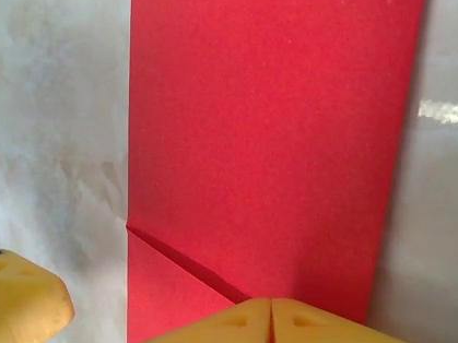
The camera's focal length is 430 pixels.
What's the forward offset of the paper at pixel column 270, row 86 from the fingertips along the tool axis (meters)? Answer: 0.028 meters
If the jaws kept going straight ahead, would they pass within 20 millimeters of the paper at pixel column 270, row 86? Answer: No
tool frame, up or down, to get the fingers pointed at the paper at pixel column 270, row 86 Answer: Up
